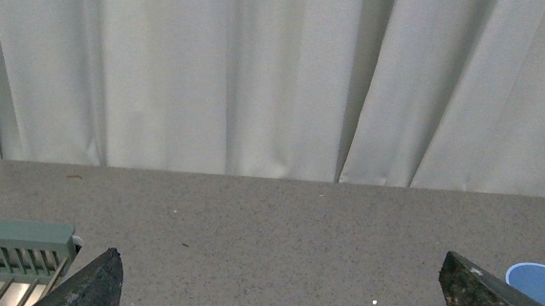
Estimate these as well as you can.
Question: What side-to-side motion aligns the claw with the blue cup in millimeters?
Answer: 261 mm right

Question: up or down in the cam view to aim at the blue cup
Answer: Down

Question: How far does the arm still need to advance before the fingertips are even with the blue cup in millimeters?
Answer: 191 mm

